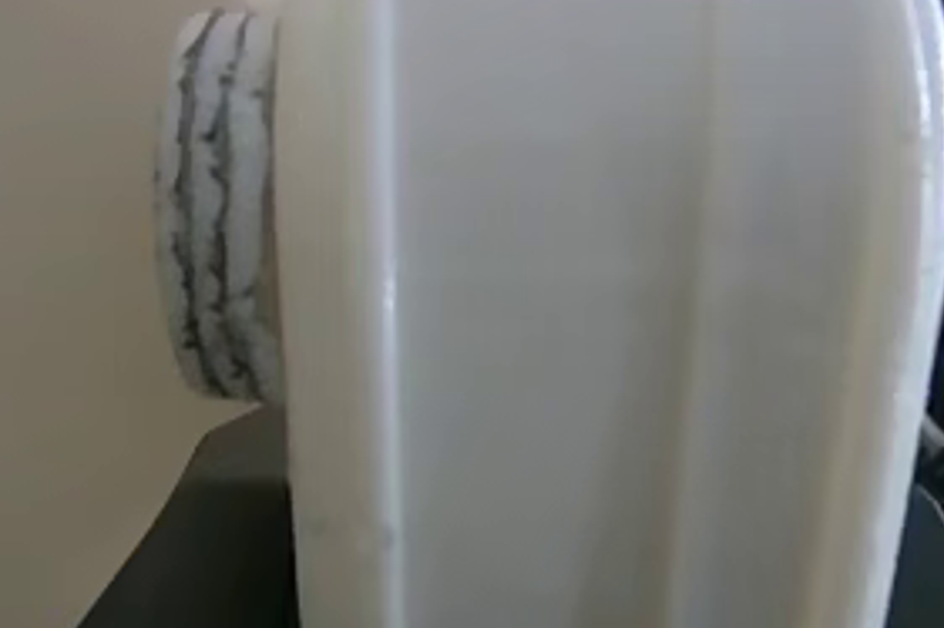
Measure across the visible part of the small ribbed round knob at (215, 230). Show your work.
Actual size ≈ 2.0 cm
Edge pixels: (212, 11), (219, 397)
Apparent size = √((219 - 212)² + (397 - 11)²) = 386 px
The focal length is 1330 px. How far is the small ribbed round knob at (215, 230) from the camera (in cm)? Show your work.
Distance from the camera = focal length · actual size / apparent size = 1330 · 2.0 / 386 = 6.9 cm
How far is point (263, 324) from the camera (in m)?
0.064
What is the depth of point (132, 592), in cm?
6.8
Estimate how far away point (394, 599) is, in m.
0.057
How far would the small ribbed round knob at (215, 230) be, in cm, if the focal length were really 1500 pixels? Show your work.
Distance from the camera = focal length · actual size / apparent size = 1500 · 2.0 / 386 = 7.8 cm
